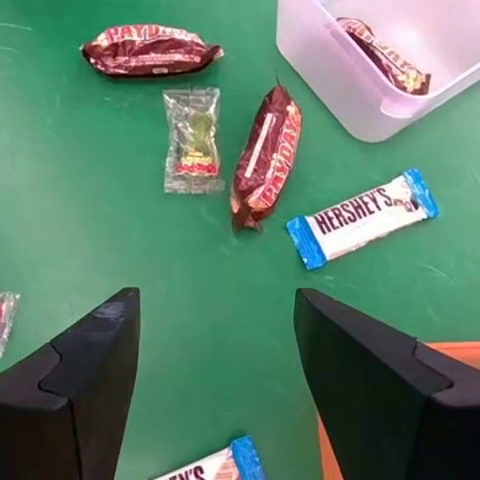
Could you work out the full three-part move from my fingertips to the dark brown candy bar at (138, 51)?
Options: right by 4 cm, then up by 7 cm, then forward by 22 cm | right by 4 cm, then down by 7 cm, then forward by 22 cm | left by 4 cm, then down by 7 cm, then forward by 22 cm | left by 4 cm, then up by 7 cm, then forward by 22 cm
Answer: left by 4 cm, then up by 7 cm, then forward by 22 cm
